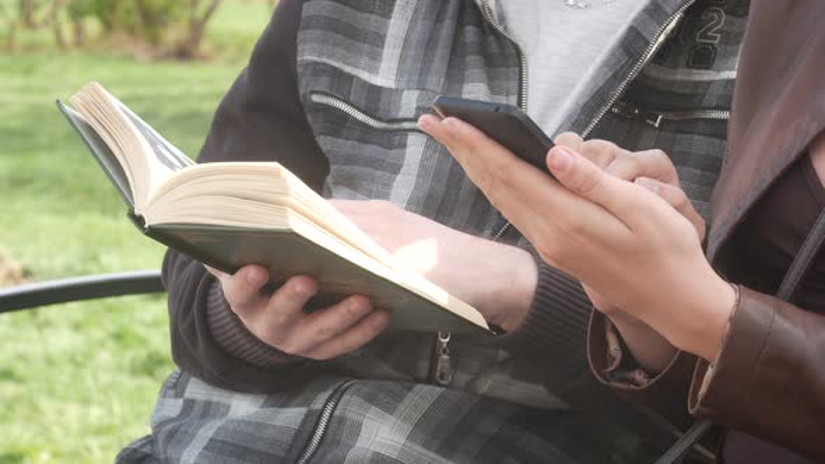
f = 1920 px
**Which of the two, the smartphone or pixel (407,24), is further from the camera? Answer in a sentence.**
Pixel (407,24) is the more distant one.

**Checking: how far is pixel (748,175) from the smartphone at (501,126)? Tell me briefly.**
Best guess: 0.23 meters.

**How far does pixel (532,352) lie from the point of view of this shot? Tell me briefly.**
Roughly 1.33 meters.

